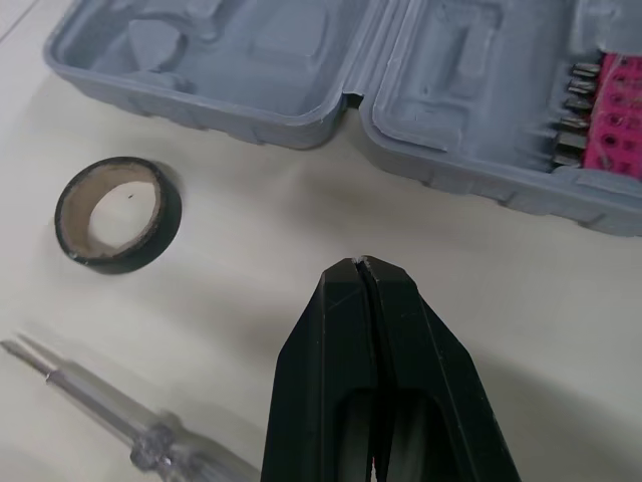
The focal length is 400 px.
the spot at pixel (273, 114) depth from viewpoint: 14 centimeters.
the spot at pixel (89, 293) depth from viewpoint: 14 centimeters.
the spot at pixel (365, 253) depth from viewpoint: 13 centimeters.
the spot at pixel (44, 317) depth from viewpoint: 14 centimeters.
